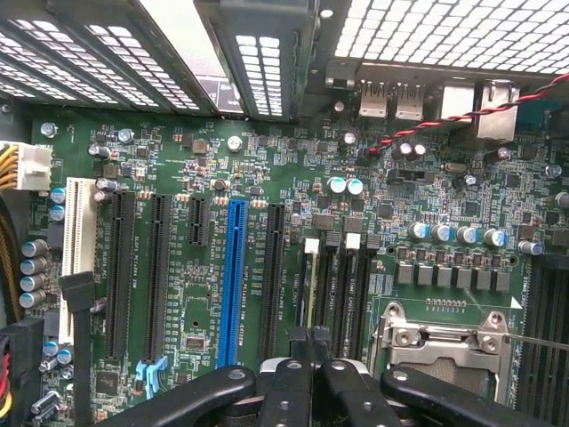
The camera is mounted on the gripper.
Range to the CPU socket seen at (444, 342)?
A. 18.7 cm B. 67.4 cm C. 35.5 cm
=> A
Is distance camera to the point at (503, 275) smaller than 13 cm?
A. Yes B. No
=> B
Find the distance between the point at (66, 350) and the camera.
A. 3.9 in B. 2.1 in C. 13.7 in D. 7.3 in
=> D
